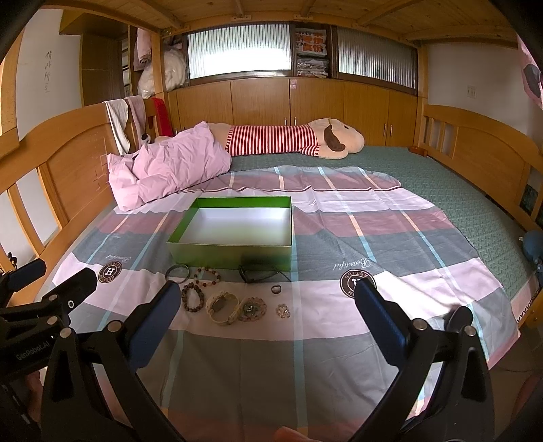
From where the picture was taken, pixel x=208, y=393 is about 8.9 in away.
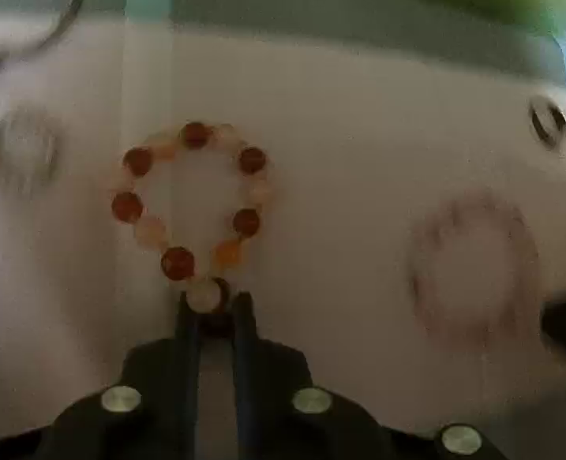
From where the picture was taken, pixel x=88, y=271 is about 4.8 in away.
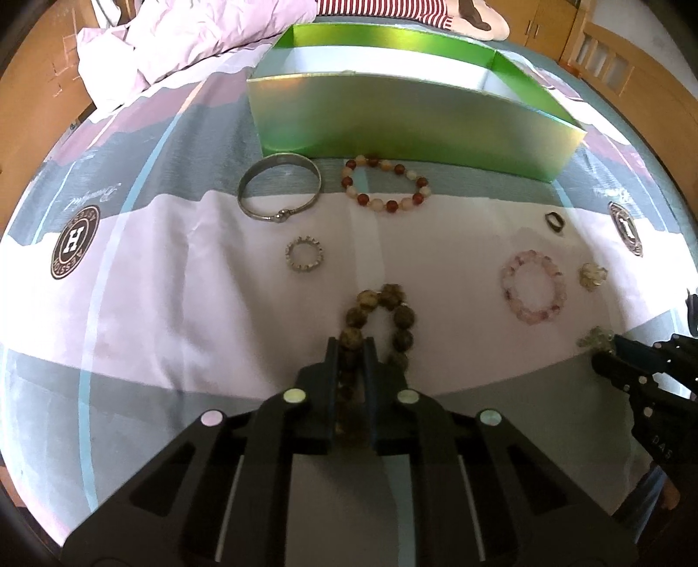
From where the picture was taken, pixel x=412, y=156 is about 7.5 in away.
